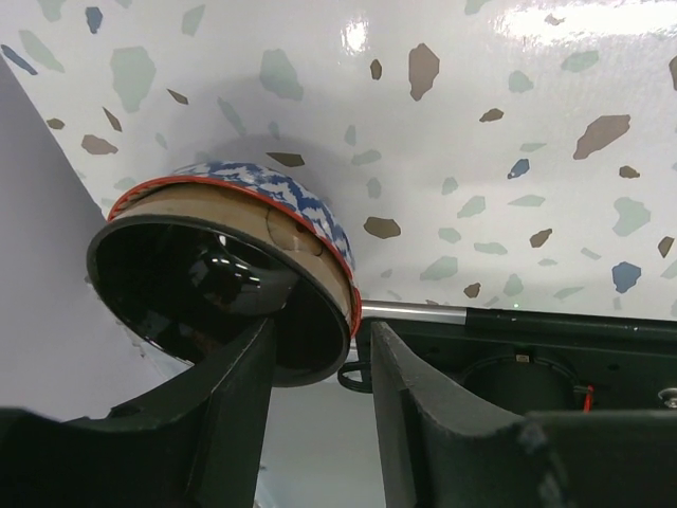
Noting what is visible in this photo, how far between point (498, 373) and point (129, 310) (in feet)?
0.629

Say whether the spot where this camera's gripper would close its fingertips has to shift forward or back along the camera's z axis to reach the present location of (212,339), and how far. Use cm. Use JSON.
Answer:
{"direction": "forward", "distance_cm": 6.1}

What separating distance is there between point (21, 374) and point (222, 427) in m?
0.245

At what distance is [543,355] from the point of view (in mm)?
228

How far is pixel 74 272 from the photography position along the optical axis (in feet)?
0.907

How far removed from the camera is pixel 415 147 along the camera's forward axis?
181mm

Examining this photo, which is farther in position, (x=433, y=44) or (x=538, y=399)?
(x=538, y=399)

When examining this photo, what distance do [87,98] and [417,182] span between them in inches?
6.50

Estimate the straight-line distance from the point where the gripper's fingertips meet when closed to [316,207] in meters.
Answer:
0.047

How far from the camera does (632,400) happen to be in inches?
10.17

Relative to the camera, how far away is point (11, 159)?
227 millimetres

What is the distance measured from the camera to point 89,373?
0.972ft

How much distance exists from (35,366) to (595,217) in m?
0.327

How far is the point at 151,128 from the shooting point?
7.97 inches

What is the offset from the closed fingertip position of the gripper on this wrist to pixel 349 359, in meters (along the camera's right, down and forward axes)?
(0.011, 0.047, 0.142)

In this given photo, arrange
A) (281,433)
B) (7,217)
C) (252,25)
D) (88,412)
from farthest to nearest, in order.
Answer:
(281,433) → (88,412) → (7,217) → (252,25)

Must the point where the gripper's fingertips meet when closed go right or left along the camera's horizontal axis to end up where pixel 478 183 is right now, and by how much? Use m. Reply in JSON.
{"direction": "right", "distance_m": 0.069}

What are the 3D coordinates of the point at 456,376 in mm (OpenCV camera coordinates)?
(73, 78, 271)

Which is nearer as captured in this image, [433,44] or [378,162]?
[433,44]

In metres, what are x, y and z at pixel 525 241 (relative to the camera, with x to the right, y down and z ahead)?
(0.089, -0.008, 0.203)

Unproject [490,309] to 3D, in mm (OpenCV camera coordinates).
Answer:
(85, 30, 240)

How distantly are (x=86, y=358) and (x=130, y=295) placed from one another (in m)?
0.147

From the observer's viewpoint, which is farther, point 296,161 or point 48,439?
point 296,161

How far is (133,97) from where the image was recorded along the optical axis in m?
0.193

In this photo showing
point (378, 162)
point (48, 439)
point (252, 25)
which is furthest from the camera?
point (378, 162)

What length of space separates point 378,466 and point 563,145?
36.2 cm

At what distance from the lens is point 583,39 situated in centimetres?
14.1
